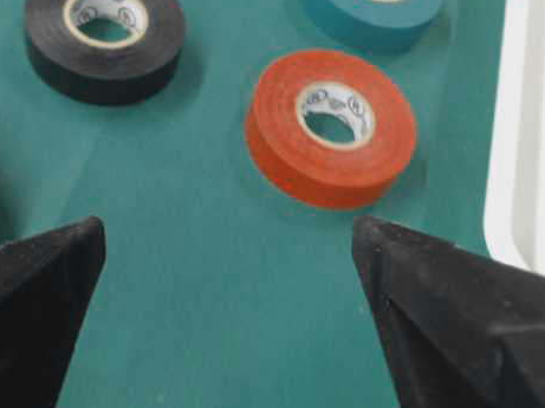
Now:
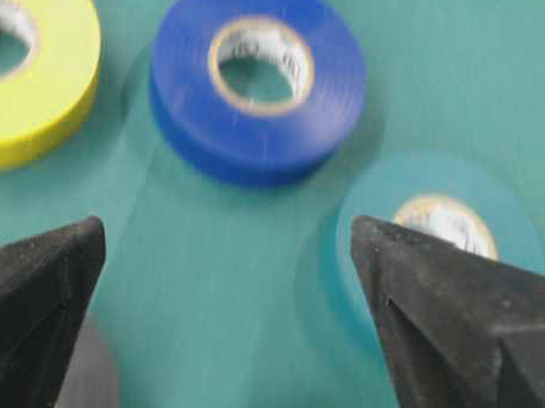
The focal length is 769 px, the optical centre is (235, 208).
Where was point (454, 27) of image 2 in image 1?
out of view
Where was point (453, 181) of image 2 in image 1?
out of view
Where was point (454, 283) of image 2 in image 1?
on the gripper
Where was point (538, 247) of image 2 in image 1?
out of view
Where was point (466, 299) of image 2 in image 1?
on the gripper
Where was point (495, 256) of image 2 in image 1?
out of view
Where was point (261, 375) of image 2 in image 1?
[264, 42]
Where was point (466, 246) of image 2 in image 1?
out of view
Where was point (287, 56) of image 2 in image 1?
out of view
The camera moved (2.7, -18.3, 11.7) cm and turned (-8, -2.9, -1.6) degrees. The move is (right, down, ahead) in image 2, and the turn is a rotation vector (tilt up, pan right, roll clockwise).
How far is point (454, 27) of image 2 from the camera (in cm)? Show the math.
In image 1: out of view, so can't triangulate
Depth ≈ 31.0 cm
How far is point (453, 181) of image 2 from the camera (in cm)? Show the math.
In image 1: out of view, so can't triangulate
Depth ≈ 26.2 cm
